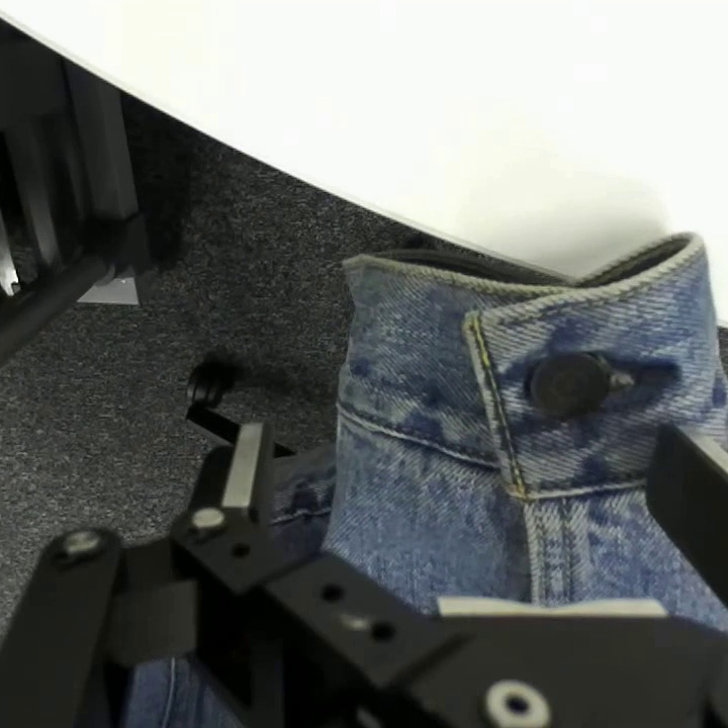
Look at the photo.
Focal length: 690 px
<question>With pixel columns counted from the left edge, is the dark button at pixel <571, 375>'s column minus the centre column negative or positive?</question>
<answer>positive</answer>
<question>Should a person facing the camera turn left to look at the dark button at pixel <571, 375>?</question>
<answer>yes</answer>
